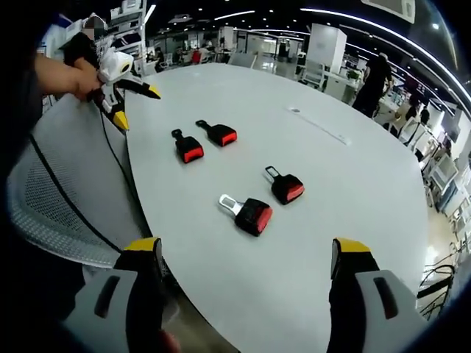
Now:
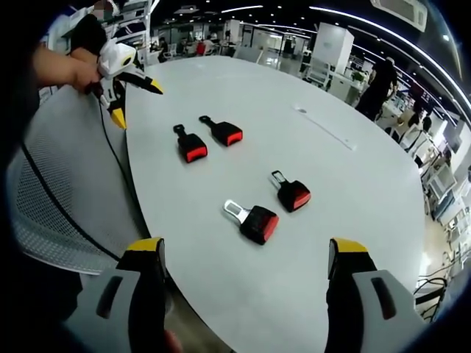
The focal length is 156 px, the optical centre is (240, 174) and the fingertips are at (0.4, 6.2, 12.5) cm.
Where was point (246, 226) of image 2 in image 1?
[240, 218]
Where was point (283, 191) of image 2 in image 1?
[277, 185]
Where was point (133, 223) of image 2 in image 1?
[134, 221]
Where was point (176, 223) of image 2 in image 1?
[174, 219]
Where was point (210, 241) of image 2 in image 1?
[206, 234]
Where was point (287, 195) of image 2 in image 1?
[280, 188]
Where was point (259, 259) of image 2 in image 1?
[254, 251]
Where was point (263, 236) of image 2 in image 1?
[256, 227]
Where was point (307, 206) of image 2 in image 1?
[302, 198]
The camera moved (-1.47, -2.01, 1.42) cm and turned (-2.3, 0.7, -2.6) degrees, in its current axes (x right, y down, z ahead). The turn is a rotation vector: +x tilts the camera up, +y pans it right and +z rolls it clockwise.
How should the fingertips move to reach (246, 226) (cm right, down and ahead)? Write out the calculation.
Match in image 1: (240, 218)
Lens distortion: small
With the camera's turn undone = (240, 218) rotated by (2.3, -0.7, 2.6) degrees = (236, 211)
Disparity in y = 211 - 226 = -15 px
Pixels from centre = 211 - 174 = 37 px
Depth = (focal length · move down - pixels from centre · move ahead) / disparity = (156 · (-2.01) - 37 · 1.42) / (-15) = (-313.56 - 52.54) / (-15) = -366.1 / (-15) = 24.4 cm
Right of the camera ≈ 0.9 cm
Down from the camera ≈ 8.4 cm
From the fingertips = (right, down, depth) - fingertips = (0.9, 8.4, 24.4) - (0.4, 6.2, 12.5) = (0.5, 2.2, 11.9) cm
Between the fingers? no
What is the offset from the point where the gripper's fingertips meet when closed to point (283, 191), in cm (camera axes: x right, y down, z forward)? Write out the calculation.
Match in image 1: (277, 185)
Lens distortion: small
With the camera's turn undone = (277, 185) rotated by (2.3, -0.7, 2.6) degrees = (275, 180)
Disparity in y = 180 - 191 = -11 px
Pixels from centre = 180 - 174 = 6 px
Depth = (focal length · move down - pixels from centre · move ahead) / disparity = (156 · (-2.01) - 6 · 1.42) / (-11) = (-313.56 - 8.52) / (-11) = -322.08 / (-11) = 29.3 cm
Right of the camera ≈ 8.3 cm
Down from the camera ≈ 3.2 cm
From the fingertips = (right, down, depth) - fingertips = (8.3, 3.2, 29.3) - (0.4, 6.2, 12.5) = (7.9, -3.0, 16.8) cm
Between the fingers? no
